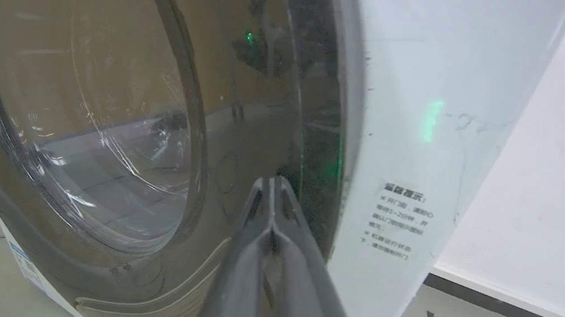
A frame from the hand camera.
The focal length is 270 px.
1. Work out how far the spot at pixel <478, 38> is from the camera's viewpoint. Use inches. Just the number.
4.7
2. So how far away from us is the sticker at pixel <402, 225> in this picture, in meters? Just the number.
0.162
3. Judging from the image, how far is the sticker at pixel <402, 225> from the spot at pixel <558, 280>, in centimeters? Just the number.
75.6
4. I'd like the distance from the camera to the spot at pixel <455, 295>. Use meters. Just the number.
0.711
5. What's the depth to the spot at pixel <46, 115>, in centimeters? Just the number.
30.2
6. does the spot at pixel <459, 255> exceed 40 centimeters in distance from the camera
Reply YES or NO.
YES
